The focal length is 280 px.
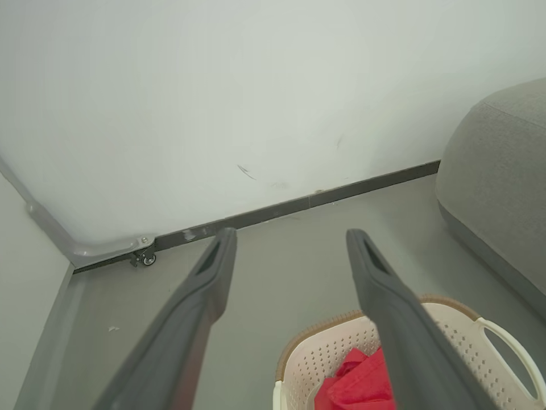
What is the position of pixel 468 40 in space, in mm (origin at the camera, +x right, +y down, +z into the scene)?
(503, -423, 649)

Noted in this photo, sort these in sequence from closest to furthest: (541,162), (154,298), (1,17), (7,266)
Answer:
1. (541,162)
2. (1,17)
3. (7,266)
4. (154,298)

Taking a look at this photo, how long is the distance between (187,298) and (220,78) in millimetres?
621

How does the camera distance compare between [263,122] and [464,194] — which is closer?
[464,194]

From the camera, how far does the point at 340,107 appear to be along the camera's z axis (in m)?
0.70

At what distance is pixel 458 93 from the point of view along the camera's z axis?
29.04 inches

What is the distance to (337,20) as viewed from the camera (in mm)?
578

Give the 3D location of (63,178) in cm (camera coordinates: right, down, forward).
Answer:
(-48.8, -6.2, 67.6)

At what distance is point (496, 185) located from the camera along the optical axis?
44.5 centimetres

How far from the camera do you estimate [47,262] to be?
67.1 centimetres

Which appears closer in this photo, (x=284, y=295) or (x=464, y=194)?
(x=464, y=194)

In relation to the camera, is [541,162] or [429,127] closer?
[541,162]

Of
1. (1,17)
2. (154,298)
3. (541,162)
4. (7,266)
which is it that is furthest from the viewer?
(154,298)

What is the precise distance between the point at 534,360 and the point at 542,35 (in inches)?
32.99

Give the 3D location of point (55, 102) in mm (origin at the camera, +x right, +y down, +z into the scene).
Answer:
(-445, -209, 583)

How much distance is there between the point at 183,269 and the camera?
774 millimetres

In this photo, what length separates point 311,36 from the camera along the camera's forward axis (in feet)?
1.94

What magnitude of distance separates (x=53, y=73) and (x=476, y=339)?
85.9 cm

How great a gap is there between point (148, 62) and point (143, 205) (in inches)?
14.00

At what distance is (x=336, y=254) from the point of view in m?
0.70

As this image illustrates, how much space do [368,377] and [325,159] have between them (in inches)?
21.47

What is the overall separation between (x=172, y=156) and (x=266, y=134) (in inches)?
9.33

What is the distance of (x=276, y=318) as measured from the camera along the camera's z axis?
0.61m
